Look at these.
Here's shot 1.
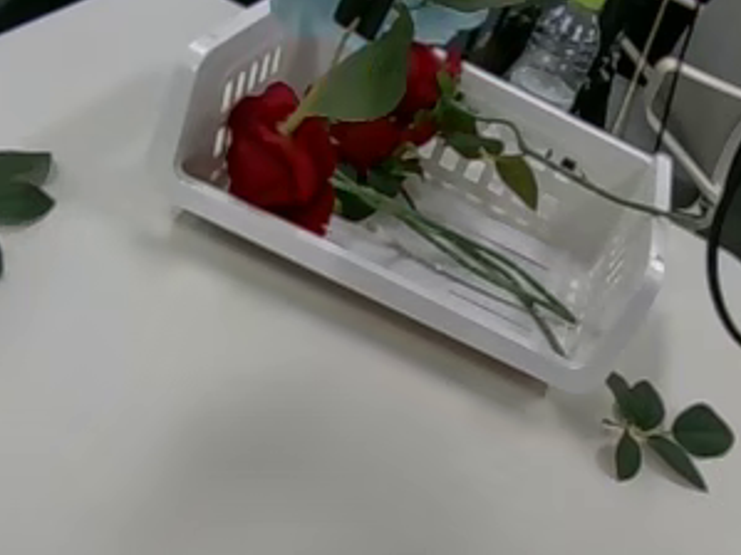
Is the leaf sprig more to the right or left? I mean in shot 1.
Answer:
right
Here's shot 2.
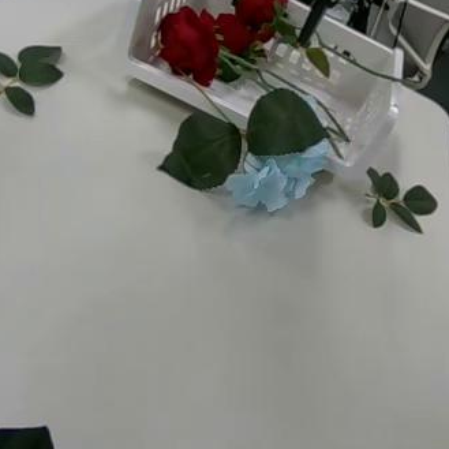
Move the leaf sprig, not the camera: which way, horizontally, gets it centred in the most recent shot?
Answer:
left
